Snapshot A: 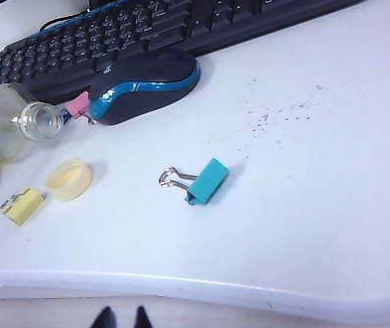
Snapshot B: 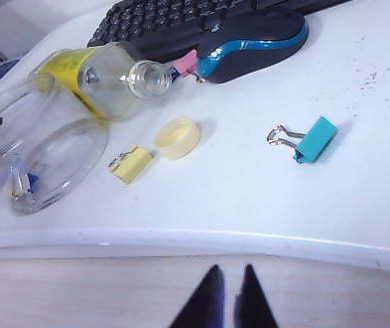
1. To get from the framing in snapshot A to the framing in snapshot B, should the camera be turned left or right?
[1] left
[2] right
1
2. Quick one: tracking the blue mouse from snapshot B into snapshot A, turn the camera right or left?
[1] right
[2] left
2
